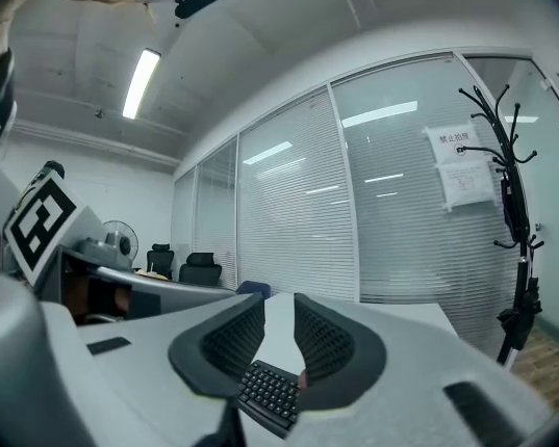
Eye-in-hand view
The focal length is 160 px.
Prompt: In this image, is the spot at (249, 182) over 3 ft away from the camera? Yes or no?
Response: Yes.

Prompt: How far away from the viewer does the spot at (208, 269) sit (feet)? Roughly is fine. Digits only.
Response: 5

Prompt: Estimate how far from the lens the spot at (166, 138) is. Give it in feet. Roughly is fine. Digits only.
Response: 9

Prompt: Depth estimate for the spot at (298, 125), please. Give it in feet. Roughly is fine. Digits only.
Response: 4

